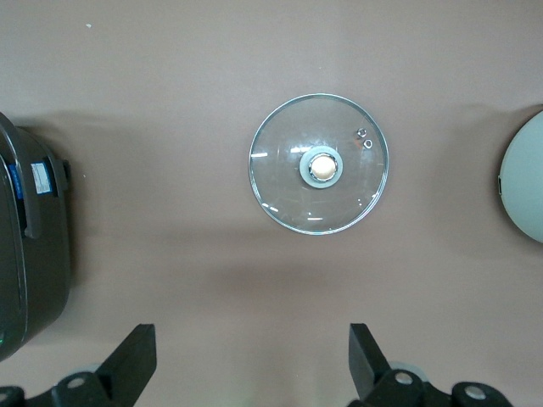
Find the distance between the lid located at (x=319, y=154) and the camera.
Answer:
51.4 centimetres.
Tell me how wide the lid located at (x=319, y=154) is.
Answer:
23.7 centimetres.
